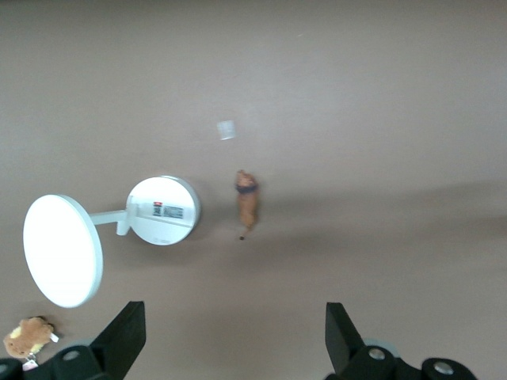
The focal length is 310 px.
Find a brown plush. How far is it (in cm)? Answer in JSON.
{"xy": [28, 336], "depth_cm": 56.6}
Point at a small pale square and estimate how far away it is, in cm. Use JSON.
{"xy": [227, 130], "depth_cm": 52.2}
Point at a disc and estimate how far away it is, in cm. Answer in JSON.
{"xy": [63, 249], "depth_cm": 30.8}
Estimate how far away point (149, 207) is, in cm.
51.4
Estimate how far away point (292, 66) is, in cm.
50.1
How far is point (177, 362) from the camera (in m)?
0.595
